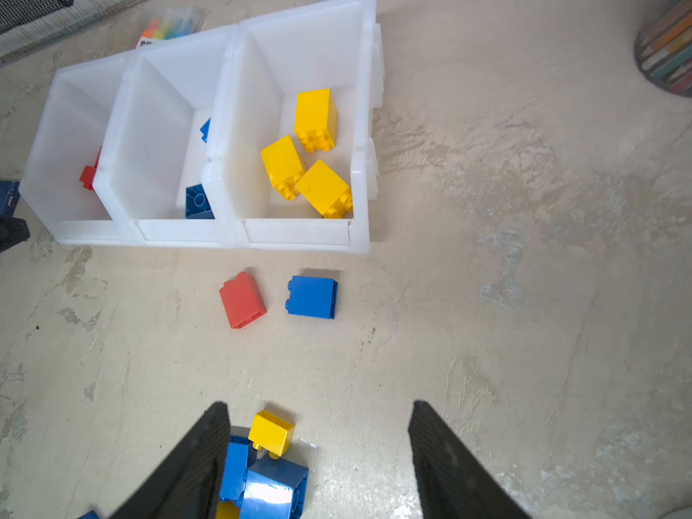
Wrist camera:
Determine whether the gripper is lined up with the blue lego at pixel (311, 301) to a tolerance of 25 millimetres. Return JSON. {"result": false}
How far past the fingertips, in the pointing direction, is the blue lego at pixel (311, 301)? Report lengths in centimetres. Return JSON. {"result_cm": 14.5}
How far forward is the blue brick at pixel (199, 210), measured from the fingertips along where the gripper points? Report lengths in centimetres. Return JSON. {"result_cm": 23.2}
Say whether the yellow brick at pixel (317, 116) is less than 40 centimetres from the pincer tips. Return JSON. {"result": true}
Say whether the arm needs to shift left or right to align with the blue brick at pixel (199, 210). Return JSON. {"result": "left"}
